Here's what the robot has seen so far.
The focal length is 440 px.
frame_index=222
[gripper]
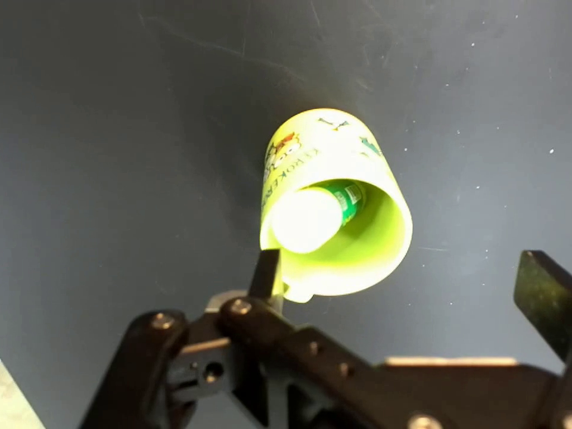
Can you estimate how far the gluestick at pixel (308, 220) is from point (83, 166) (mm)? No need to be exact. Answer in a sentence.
Taking depth into account, point (83, 166) and the gluestick at pixel (308, 220) are 192 millimeters apart.
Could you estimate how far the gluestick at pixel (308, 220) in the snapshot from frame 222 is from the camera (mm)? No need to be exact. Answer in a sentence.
Relative to the camera, the gluestick at pixel (308, 220) in the snapshot from frame 222 sits at a depth of 221 millimeters.
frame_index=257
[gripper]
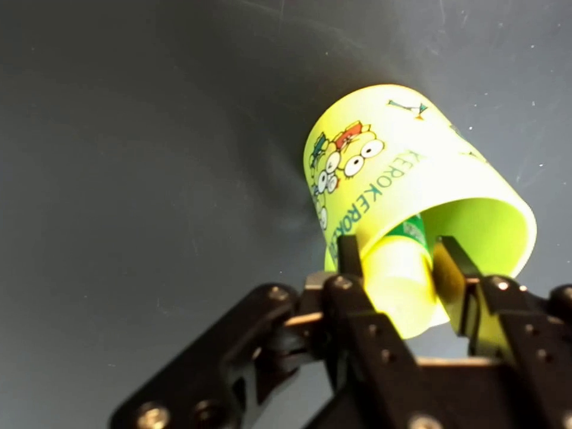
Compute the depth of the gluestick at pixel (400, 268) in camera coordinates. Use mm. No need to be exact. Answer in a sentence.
From the viewpoint of this photo, the gluestick at pixel (400, 268) is 156 millimeters away.
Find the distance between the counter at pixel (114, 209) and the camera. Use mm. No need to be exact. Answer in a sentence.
The counter at pixel (114, 209) appears at a camera distance of 255 millimeters.
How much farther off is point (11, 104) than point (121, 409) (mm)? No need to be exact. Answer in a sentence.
Taking point (121, 409) as the reference, point (11, 104) is farther away by 125 millimeters.
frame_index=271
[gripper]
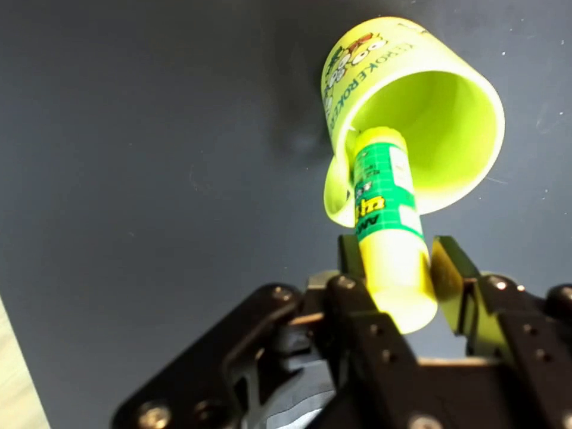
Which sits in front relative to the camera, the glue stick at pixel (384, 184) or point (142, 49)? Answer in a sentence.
Between the glue stick at pixel (384, 184) and point (142, 49), the lens is nearest to the glue stick at pixel (384, 184).
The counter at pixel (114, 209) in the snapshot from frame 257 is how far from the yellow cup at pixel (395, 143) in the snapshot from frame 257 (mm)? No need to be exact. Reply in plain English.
Straight-line distance, the yellow cup at pixel (395, 143) in the snapshot from frame 257 to the counter at pixel (114, 209) in the snapshot from frame 257: 163 millimeters.
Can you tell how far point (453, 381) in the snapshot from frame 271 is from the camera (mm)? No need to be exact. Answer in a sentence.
The camera is separated from point (453, 381) in the snapshot from frame 271 by 88 millimeters.
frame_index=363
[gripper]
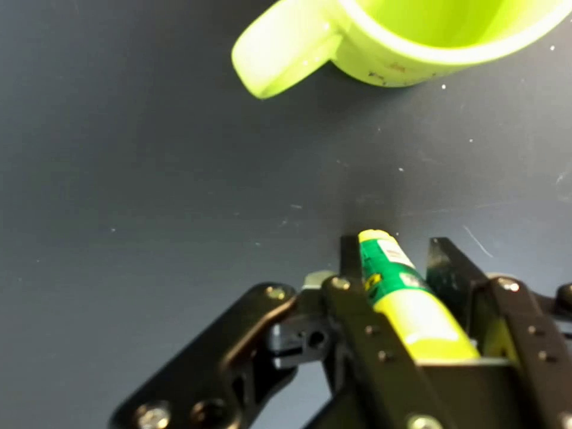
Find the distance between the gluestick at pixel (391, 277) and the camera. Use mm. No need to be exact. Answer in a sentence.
The distance between the lens and the gluestick at pixel (391, 277) is 148 millimeters.
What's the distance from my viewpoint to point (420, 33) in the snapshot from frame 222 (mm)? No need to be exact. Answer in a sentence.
Measured from the camera, point (420, 33) in the snapshot from frame 222 is 273 millimeters away.
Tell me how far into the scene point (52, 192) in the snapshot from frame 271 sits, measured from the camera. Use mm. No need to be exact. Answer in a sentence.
Seen from the camera, point (52, 192) in the snapshot from frame 271 lies at a depth of 348 millimeters.
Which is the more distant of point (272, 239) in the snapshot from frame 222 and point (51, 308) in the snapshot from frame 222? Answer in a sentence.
As for point (272, 239) in the snapshot from frame 222 and point (51, 308) in the snapshot from frame 222, the farther away is point (51, 308) in the snapshot from frame 222.
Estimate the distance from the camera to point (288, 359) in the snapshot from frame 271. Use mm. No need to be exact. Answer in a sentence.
The estimated depth of point (288, 359) in the snapshot from frame 271 from the camera is 118 millimeters.
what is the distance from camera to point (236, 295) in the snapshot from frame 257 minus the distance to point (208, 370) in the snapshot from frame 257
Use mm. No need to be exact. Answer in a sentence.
The extra depth of point (236, 295) in the snapshot from frame 257 over point (208, 370) in the snapshot from frame 257 is 229 millimeters.
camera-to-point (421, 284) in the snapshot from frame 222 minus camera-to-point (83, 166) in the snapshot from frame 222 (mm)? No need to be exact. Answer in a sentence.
How much farther point (421, 284) in the snapshot from frame 222 is than point (83, 166) in the snapshot from frame 222 from the camera: 70 millimeters.
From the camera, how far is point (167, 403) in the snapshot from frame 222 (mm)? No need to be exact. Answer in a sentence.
The distance between the camera and point (167, 403) in the snapshot from frame 222 comes out to 93 millimeters.
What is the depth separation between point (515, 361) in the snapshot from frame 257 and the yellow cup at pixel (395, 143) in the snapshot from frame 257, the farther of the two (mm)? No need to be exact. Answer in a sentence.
The yellow cup at pixel (395, 143) in the snapshot from frame 257 is farther from the camera than point (515, 361) in the snapshot from frame 257 by 96 millimeters.
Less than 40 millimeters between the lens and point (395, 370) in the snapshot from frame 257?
no
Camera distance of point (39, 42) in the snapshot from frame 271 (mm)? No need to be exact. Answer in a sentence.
Point (39, 42) in the snapshot from frame 271 lies at roughly 282 millimeters from the camera.
